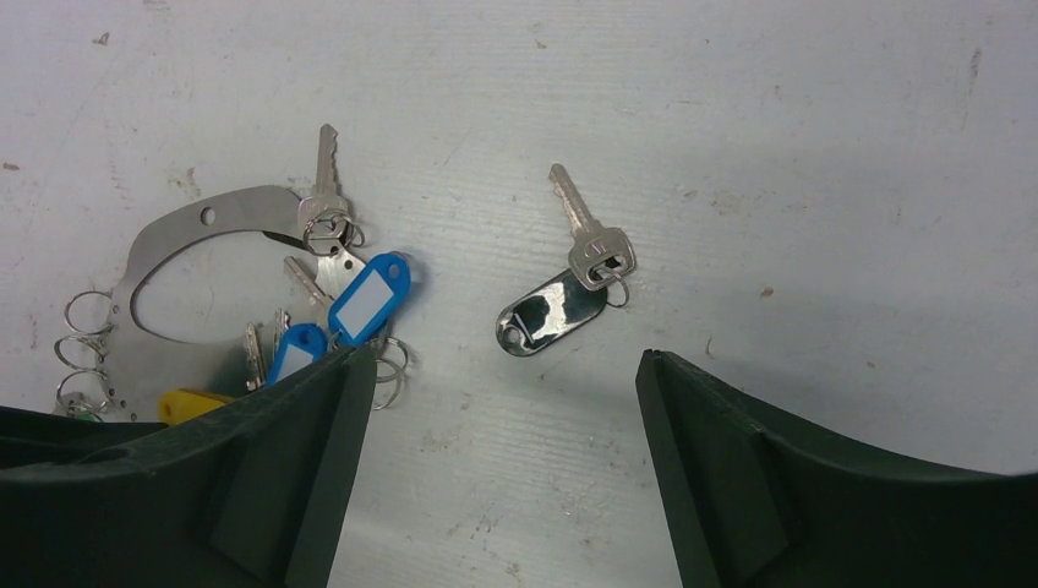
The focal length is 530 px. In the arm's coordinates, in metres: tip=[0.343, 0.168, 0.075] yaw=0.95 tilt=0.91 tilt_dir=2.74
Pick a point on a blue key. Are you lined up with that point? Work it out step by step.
Blue key: at (372, 297)
Going straight down, the gripper lands at: (551, 340)
Gap right in the image ≈ -0.075 m
Gap up in the image ≈ 0.018 m
Image right, in the arm's axes = (cos(yaw), sin(yaw)) = (cos(0.95), sin(0.95)) = (0.582, 0.813)
Image up, in the arm's axes = (-sin(yaw), cos(yaw)) = (-0.813, 0.582)
Move = gap right * image right + gap up * image up = -0.075 * (0.582, 0.813) + 0.018 * (-0.813, 0.582) = (-0.058, -0.050) m
New position = tip + move = (0.343, 0.168) + (-0.058, -0.050) = (0.285, 0.118) m
Length of the move = sqrt((-0.058)^2 + (-0.050)^2) = 0.077 m
Lined up (within 0.02 m)? 0.077 >= 0.02, so no
